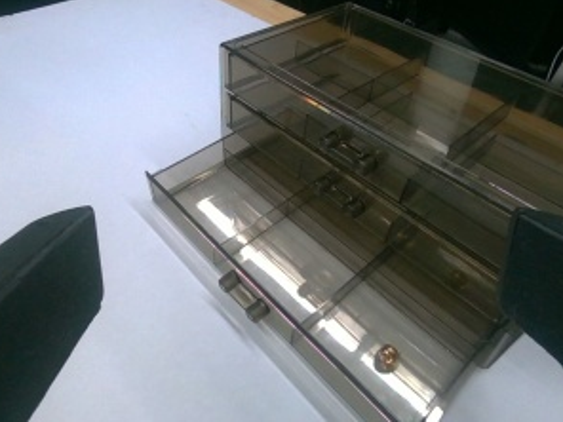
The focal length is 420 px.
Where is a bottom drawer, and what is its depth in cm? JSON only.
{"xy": [330, 270], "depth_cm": 27.1}
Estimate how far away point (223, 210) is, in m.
0.31
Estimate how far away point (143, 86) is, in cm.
43.2
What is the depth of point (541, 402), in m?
0.22
